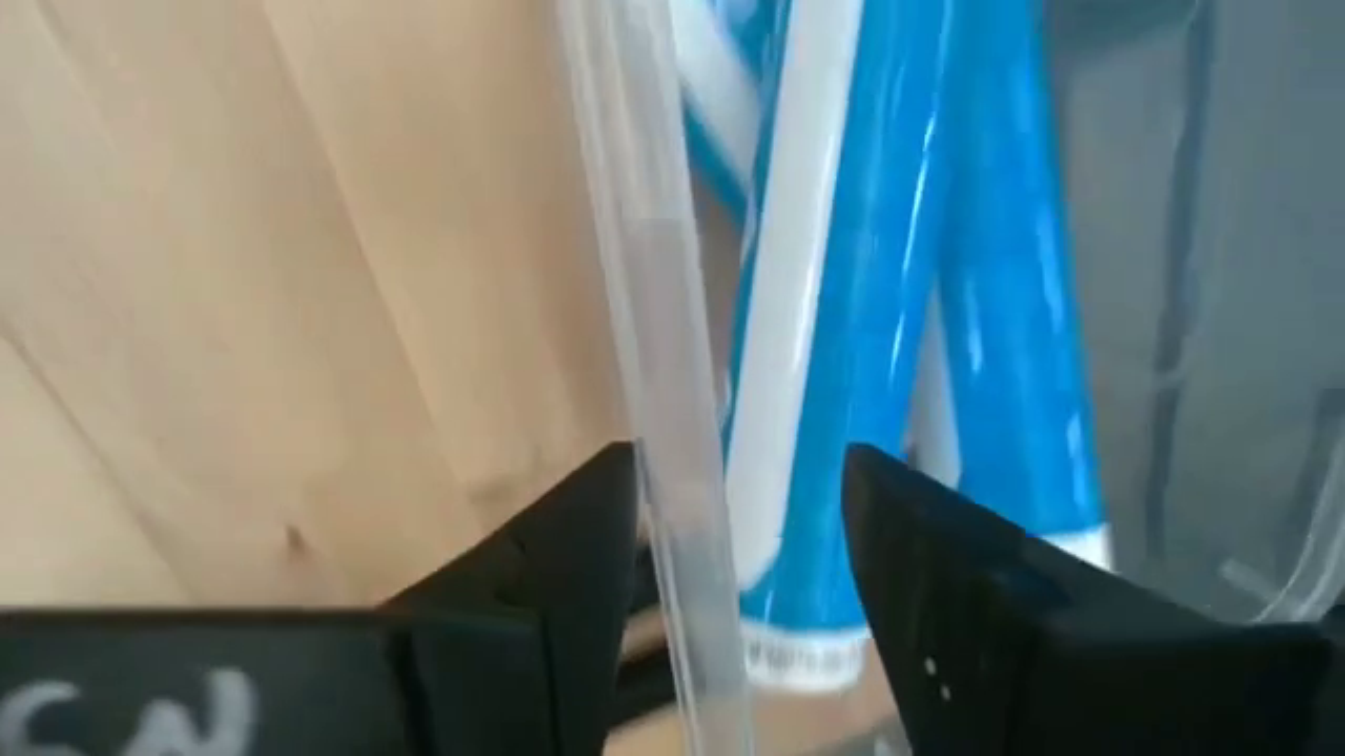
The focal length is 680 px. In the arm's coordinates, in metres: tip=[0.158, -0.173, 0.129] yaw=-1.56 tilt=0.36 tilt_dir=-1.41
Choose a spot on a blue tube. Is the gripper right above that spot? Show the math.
Blue tube: pixel (1005, 280)
Going straight down, the gripper lands at: (553, 312)
Offset right in the picture ≈ 0.091 m
Offset up in the picture ≈ 0.024 m
Picture right, in the arm's axes = (cos(yaw), sin(yaw)) = (cos(-1.56), sin(-1.56)) = (0.011, -1.000)
Picture up, in the arm's axes = (-sin(yaw), cos(yaw)) = (1.000, 0.011)
Move = offset right · picture right + offset up · picture up = 0.091 · (0.011, -1.000) + 0.024 · (1.000, 0.011) = (0.025, -0.091) m
Goal = tip + move = (0.158, -0.173) + (0.025, -0.091) = (0.183, -0.264) m
Distance to move = √(0.025² + (-0.091)²) = 0.094 m
Lined up (within 0.02 m)? 0.094 ≥ 0.02, so no
